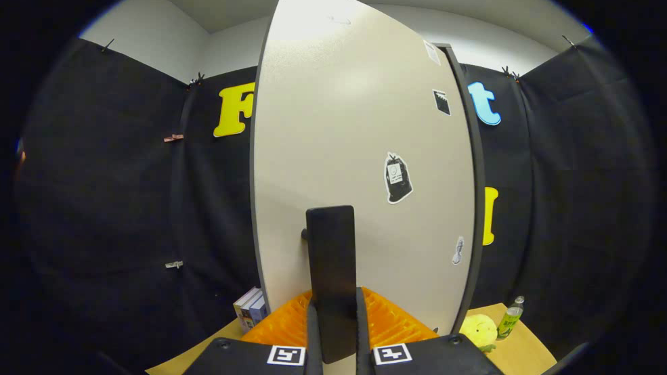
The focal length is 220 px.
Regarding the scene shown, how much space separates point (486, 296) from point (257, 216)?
128.1 cm

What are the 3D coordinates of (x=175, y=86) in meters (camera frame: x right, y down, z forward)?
(-0.878, -0.653, 0.871)

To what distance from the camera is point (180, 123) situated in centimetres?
93.4

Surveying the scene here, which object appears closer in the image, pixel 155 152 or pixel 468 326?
pixel 468 326

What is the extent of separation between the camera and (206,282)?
2.750ft

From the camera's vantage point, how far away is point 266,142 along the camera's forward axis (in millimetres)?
142

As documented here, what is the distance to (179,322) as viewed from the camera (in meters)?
0.652

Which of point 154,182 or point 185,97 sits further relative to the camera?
point 185,97

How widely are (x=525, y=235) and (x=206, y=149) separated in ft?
5.497

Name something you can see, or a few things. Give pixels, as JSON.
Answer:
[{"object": "wooden tabletop", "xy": [527, 352]}, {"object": "cream-white shoe cabinet door", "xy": [348, 132]}]

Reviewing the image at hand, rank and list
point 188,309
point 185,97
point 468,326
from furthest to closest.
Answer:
point 185,97, point 188,309, point 468,326

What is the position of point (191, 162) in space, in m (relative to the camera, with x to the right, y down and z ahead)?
(-0.674, -0.144, 0.899)

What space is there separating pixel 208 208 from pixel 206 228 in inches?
4.19

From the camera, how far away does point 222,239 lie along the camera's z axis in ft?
2.843

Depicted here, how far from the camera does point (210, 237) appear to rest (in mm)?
866

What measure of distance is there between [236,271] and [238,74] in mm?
1118

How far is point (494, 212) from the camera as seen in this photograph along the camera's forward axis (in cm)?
84.2

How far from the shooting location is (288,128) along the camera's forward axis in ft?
0.497
